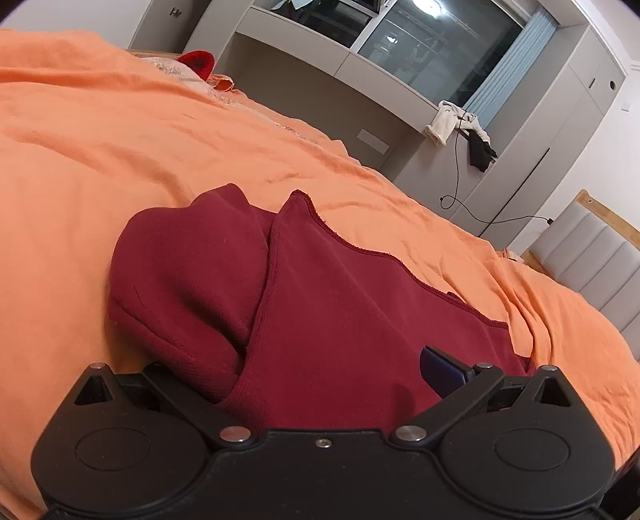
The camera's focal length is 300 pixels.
Q1. Please identify which of point (235, 312) and point (141, 272) is nearest the camera.
A1. Point (141, 272)

Q2. Measure point (318, 41) to point (141, 272), straight line. Round it. Spell it out.
A2. One hundred eighty-four centimetres

Q3. Between point (428, 97) and point (532, 203), which is at greater depth?
A3. Point (428, 97)

Q4. How big is the depth gap between point (307, 203) and point (207, 225)? Round it. Spell it out.
A4. Thirteen centimetres

Q5. Estimate the camera's range to point (318, 41). Round it. Spell it out.
A5. One hundred thirty-four centimetres

